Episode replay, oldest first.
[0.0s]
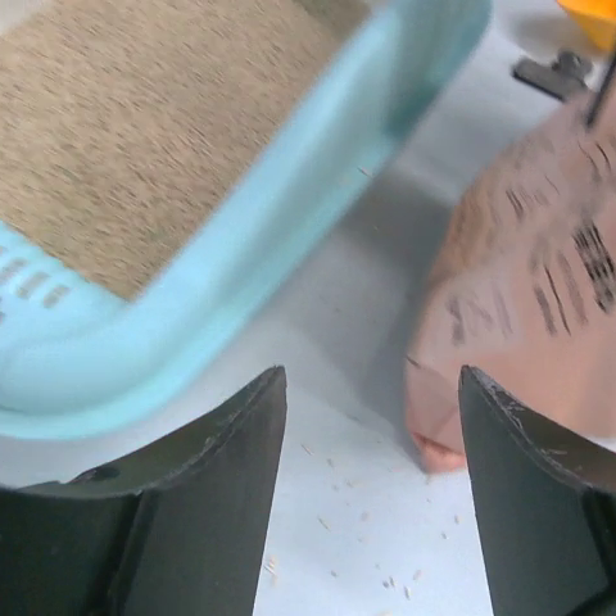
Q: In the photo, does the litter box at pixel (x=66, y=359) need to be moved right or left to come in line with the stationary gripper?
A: right
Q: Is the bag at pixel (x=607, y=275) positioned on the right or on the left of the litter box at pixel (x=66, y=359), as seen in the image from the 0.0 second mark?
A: right
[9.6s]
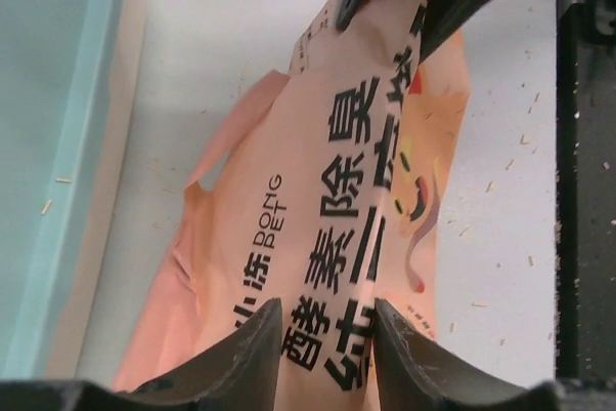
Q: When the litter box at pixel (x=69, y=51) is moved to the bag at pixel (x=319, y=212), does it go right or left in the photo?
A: right
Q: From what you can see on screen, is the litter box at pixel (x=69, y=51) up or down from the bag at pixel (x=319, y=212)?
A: up
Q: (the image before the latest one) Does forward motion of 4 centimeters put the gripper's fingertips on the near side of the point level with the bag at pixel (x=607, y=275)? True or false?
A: True.
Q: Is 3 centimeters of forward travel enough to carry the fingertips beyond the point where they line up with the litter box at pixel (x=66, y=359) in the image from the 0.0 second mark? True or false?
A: False.
